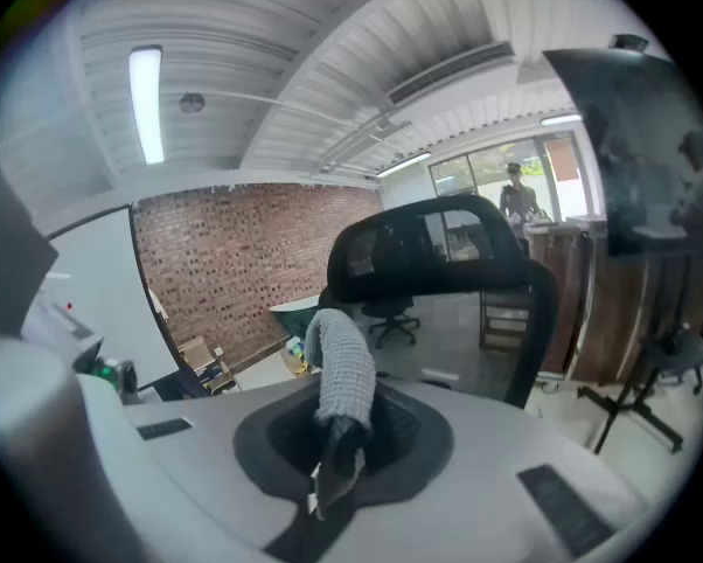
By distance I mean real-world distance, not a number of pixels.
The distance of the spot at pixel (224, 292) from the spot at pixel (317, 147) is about two hundred fifty-three centimetres.
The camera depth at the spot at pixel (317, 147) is two hundred thirty-eight centimetres.
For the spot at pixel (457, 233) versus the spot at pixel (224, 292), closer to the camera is the spot at pixel (457, 233).
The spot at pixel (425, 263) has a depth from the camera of twenty-nine centimetres.
